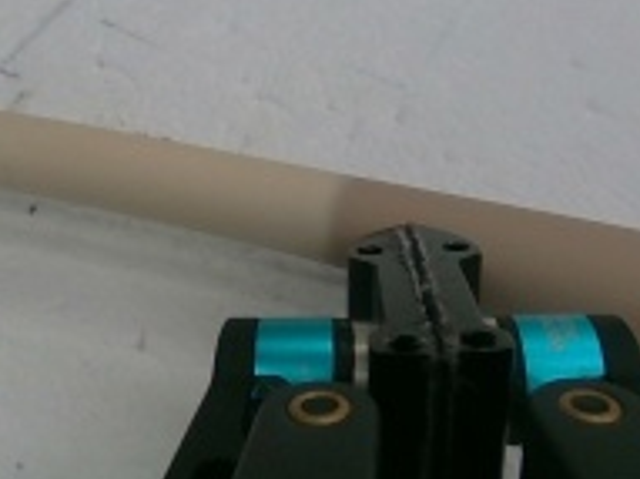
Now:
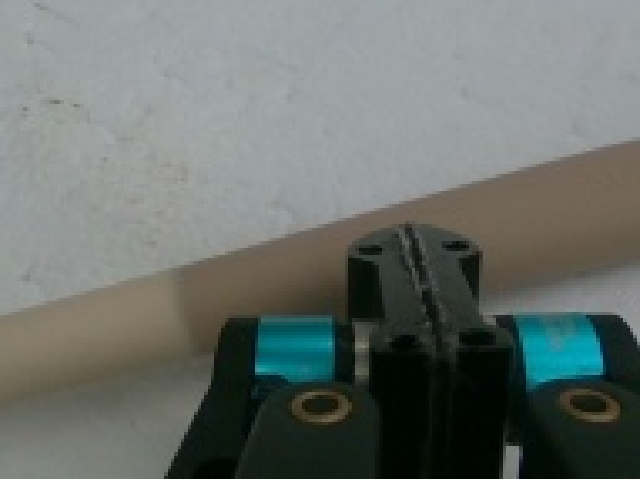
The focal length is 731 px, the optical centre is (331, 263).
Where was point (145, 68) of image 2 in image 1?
[236, 91]
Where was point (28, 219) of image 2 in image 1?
[133, 275]
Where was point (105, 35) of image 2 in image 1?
[185, 54]
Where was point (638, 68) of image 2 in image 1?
out of view
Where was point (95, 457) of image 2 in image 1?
out of view
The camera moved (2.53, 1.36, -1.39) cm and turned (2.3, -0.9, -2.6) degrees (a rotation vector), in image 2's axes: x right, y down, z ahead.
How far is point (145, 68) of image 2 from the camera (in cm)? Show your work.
In image 1: (236, 91)
Lens distortion: small
With the camera's turn undone = (236, 91) rotated by (-2.3, 0.9, 2.6) degrees = (256, 118)
Parallax in x = 256 - 145 = 111 px
Pixels from centre = 256 - 331 = -75 px
Depth = (focal length · move right - pixels from centre · move ahead) / parallax = (731 · 2.53 - (-75) · (-1.39)) / 111 = (1849.43 - 104.25) / 111 = 1745.18 / 111 = 15.7 cm
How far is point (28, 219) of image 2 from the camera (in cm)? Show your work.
In image 1: (133, 275)
Lens distortion: small
With the camera's turn undone = (133, 275) rotated by (-2.3, 0.9, 2.6) degrees = (144, 296)
Parallax in x = 144 - 28 = 116 px
Pixels from centre = 144 - 331 = -187 px
Depth = (focal length · move right - pixels from centre · move ahead) / parallax = (731 · 2.53 - (-187) · (-1.39)) / 116 = (1849.43 - 259.93) / 116 = 1589.5 / 116 = 13.7 cm
